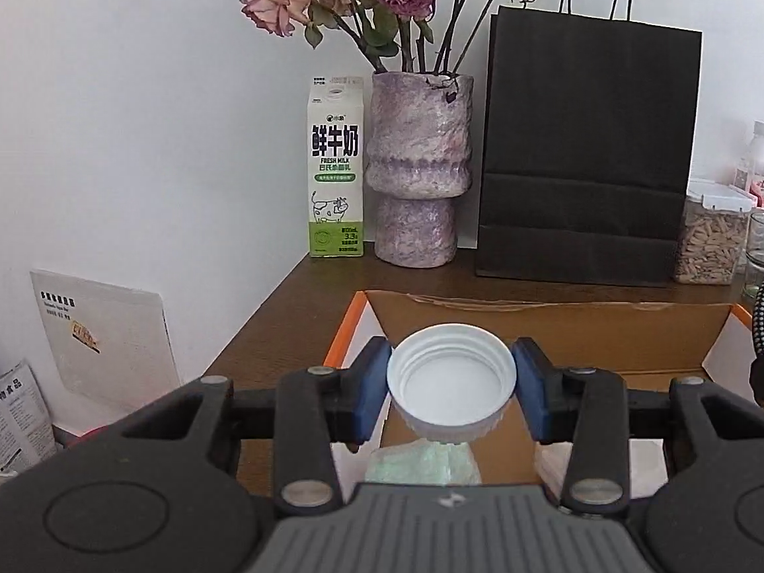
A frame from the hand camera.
Which half of the frame is the worse place to drop a tool that must not touch the part of the cardboard box seen at (649, 344), right or left?
=> right
If this photo were flipped horizontally, which side would the cardboard box seen at (649, 344) be on, left or right?
=> left
Is the right half of the image free of the black paper bag seen at (591, 102)?
=> no
